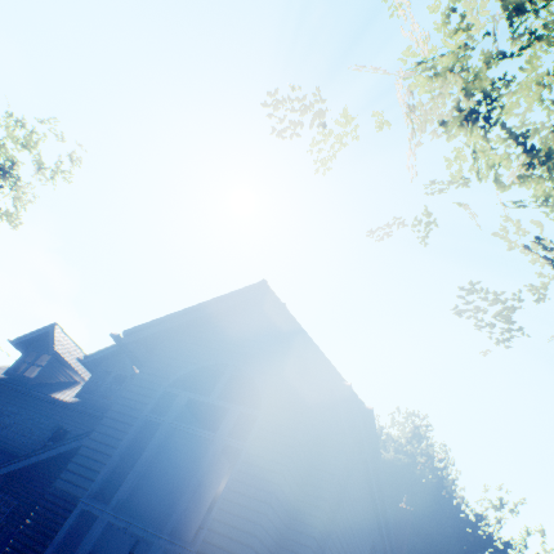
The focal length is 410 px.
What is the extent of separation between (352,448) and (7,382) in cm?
1774

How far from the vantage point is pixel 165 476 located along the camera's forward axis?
1063 centimetres

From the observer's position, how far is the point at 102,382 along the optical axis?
19197 mm

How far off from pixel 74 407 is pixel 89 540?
1149 cm

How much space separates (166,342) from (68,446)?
5.46 m

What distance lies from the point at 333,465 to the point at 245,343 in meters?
3.17

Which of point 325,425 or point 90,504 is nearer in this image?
point 90,504

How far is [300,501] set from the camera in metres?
7.13

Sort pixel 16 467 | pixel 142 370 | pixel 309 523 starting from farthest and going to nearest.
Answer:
pixel 16 467
pixel 142 370
pixel 309 523

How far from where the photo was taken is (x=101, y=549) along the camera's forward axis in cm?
891

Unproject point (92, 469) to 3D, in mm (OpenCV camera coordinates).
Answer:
(-3429, 3634, 7521)

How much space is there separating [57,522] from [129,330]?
12.9ft

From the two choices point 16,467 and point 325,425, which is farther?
point 16,467

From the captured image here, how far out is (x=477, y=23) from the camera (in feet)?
18.6

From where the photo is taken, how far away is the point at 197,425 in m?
11.7

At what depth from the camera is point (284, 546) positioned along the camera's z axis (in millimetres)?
6613

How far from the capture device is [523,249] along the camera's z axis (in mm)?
4259

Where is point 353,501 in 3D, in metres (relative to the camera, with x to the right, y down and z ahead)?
(1.76, 5.20, 8.77)

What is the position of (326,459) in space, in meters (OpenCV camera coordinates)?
(0.98, 3.61, 7.63)

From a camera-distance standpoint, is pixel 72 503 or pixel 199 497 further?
pixel 199 497

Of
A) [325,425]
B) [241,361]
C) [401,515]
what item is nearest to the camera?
[325,425]

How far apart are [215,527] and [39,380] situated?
671 inches

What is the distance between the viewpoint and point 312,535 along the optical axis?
664cm
